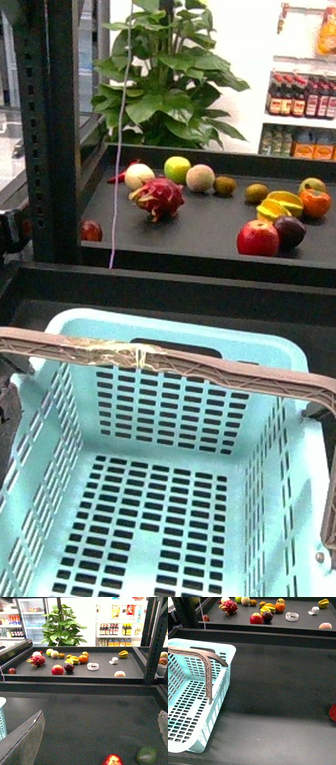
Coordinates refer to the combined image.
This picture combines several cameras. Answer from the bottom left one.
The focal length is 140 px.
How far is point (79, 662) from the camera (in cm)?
131.4
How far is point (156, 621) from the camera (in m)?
0.689
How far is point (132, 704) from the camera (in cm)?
78.3
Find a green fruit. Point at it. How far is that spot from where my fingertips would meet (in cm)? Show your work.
Where the fingertips would meet: pixel (97, 714), depth ≈ 10.0 cm
Green fruit: pixel (146, 755), depth ≈ 47.6 cm
Ahead = object depth − fingertip depth = 47.6 − 10.0 = 37.6 cm
Right of the fingertips ≈ 19.8 cm
Down from the fingertips ≈ 22.8 cm
Distance = √(ahead² + right² + down²) = √(37.6² + 19.8² + 22.8²) = 48.2 cm
